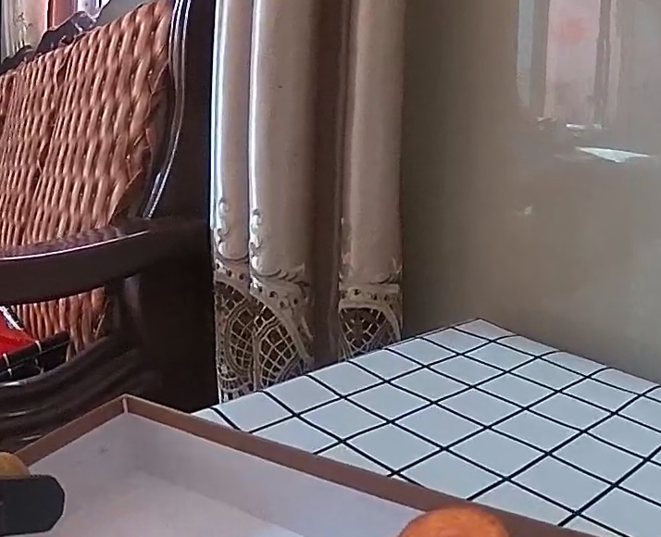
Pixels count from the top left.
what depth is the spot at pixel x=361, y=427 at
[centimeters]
About 42.1 cm.
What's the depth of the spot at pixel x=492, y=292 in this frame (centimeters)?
About 62.5 cm.
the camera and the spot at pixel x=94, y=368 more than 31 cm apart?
Yes.
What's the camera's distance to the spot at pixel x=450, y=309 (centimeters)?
About 66.6 cm.
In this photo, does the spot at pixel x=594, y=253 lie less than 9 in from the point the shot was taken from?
No.
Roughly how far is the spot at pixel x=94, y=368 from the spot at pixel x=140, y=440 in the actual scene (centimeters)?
About 45.3 cm.
